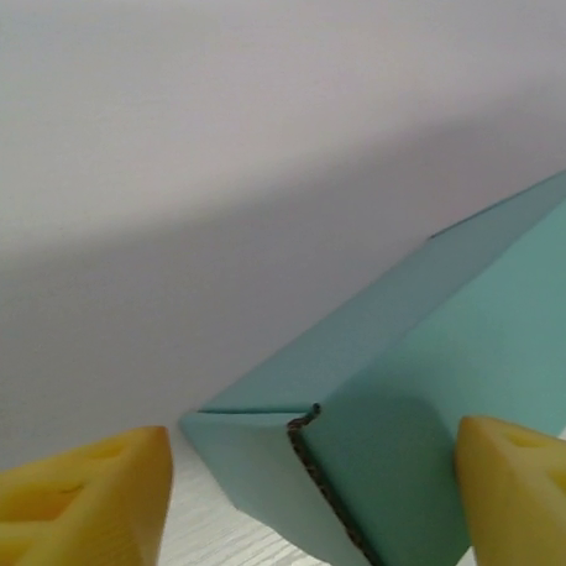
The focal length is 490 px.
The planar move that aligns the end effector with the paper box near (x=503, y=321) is 5 cm to the right and 1 cm up.
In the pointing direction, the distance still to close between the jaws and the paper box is 3 cm.
